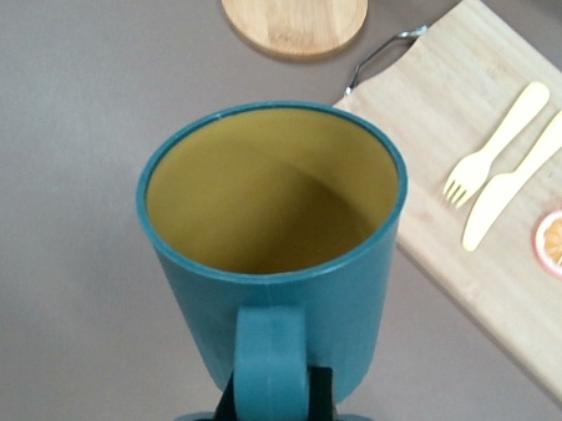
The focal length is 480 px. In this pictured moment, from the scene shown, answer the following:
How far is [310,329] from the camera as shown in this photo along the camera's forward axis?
0.13 metres

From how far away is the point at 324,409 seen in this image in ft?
0.42

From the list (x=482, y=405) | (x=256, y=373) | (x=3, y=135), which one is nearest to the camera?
(x=256, y=373)

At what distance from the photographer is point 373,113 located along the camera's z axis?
412 mm

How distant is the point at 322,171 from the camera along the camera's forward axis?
6.84 inches

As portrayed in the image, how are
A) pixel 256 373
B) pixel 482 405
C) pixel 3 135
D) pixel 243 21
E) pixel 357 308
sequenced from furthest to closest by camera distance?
1. pixel 243 21
2. pixel 3 135
3. pixel 482 405
4. pixel 357 308
5. pixel 256 373

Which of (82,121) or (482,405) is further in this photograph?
(82,121)

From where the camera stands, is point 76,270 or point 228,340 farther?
point 76,270

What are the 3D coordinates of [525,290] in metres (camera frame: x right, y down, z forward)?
(0.194, 0.064, 0.369)

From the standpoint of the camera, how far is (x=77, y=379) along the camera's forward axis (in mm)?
338

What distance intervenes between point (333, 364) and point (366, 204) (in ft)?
0.18

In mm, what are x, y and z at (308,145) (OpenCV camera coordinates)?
(10, -23, 171)

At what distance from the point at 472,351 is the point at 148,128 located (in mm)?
317

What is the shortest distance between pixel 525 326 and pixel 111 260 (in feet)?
1.05

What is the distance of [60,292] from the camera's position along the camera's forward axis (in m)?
0.36

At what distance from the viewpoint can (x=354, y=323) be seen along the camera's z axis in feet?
0.46

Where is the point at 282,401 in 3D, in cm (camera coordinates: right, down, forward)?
(0.0, 4.6, 11.5)

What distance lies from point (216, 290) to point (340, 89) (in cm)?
34.5

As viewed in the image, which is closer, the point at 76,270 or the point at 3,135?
the point at 76,270

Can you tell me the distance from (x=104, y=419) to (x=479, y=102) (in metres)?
0.39

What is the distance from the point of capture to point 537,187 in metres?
0.40

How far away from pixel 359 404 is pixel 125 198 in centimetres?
23.8

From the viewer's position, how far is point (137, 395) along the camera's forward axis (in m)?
0.34
